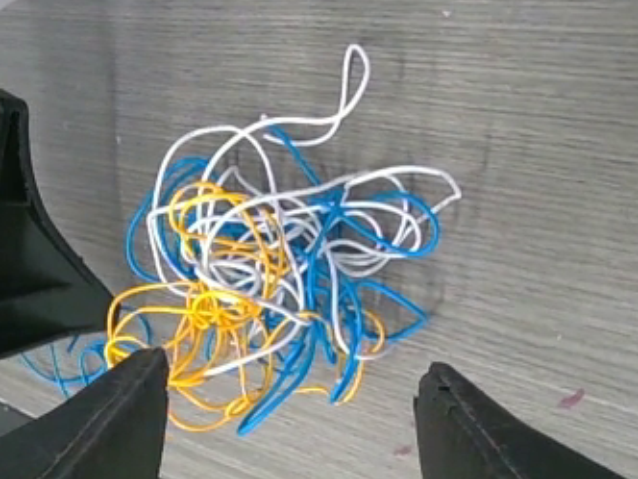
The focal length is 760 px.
**Question:** Give the 3D distance separating pixel (x=66, y=245) and pixel (x=68, y=154). (in cm) Roughly is fine.
**Answer:** Measured point to point, pixel (x=66, y=245) and pixel (x=68, y=154) are 7 cm apart.

**Question:** Quick one: depth of pixel (x=56, y=356) (cm)? Roughly is fine.
**Answer:** The image puts pixel (x=56, y=356) at a depth of 40 cm.

**Question:** Estimate the distance between the camera and pixel (x=66, y=245). (in cm) Roughly is fine.
**Answer:** The depth at pixel (x=66, y=245) is 30 cm.

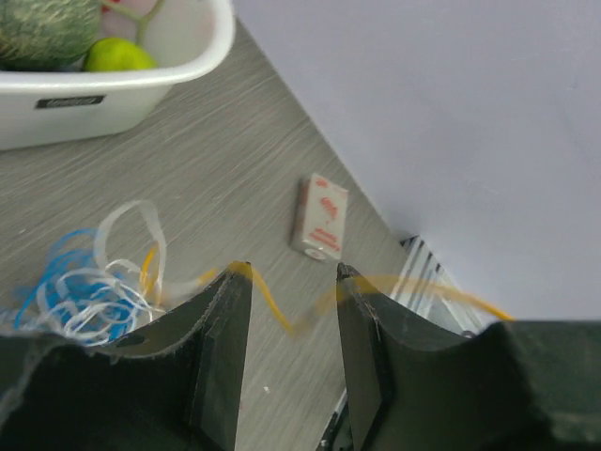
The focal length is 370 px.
**Question:** Give the 3D distance separating pixel (x=362, y=135) and pixel (x=90, y=20). (in cm) Roughly is fine.
**Answer:** Measured point to point, pixel (x=362, y=135) and pixel (x=90, y=20) are 42 cm apart.

**Question:** Quick one: depth of pixel (x=112, y=411) (cm)? Roughly is fine.
**Answer:** The image puts pixel (x=112, y=411) at a depth of 4 cm.

**Question:** Estimate the distance between the camera and pixel (x=90, y=20). (in cm) Roughly is fine.
**Answer:** The depth at pixel (x=90, y=20) is 30 cm.

